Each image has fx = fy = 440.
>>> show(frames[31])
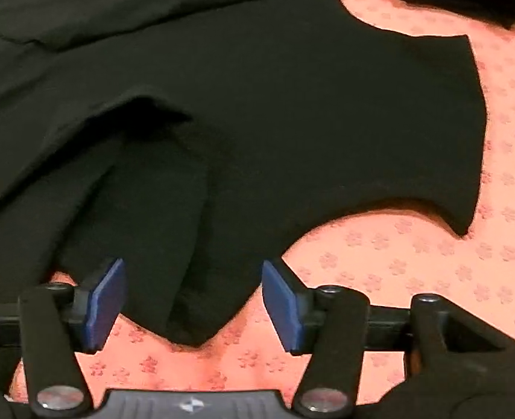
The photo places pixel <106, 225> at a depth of 0.31 metres.
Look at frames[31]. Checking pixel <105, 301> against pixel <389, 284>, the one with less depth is pixel <105, 301>.
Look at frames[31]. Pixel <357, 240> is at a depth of 0.29 metres.
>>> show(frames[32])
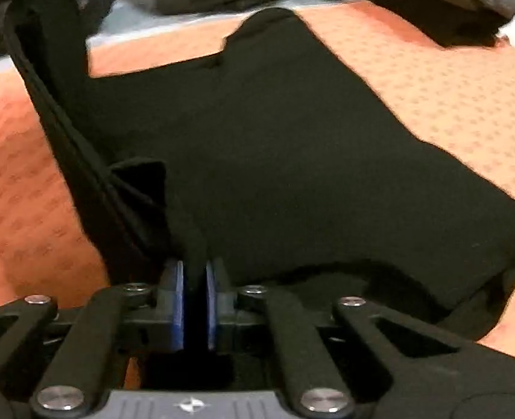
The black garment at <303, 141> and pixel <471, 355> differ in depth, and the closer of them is pixel <471, 355>.
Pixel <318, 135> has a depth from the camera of 0.39 metres.
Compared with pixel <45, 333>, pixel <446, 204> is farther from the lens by 0.22 metres.
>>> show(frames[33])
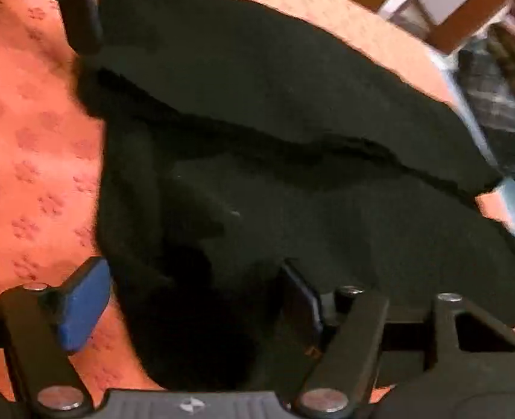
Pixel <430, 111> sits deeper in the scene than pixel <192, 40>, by 0.16 metres.
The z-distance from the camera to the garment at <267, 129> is 0.26 metres.
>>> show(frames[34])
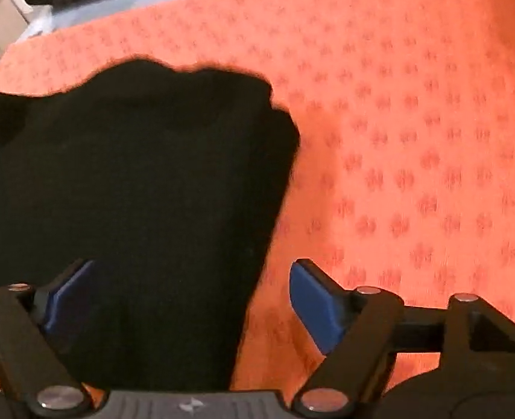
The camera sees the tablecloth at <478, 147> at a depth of 0.23 metres.
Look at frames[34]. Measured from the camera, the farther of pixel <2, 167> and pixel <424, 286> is pixel <2, 167>.
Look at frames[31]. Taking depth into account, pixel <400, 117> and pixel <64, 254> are 0.27 metres apart.
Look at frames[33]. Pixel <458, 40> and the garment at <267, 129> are 3.78 metres apart.
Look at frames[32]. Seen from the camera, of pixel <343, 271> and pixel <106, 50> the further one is pixel <106, 50>.
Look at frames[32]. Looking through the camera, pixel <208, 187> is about 0.33 metres away.
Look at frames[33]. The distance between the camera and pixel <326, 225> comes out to 0.27 metres.
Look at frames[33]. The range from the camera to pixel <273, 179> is 0.26 metres.
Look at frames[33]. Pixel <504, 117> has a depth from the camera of 0.54 metres.
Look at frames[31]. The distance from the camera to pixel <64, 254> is 0.31 metres.
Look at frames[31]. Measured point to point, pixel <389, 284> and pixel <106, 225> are 0.20 metres apart.
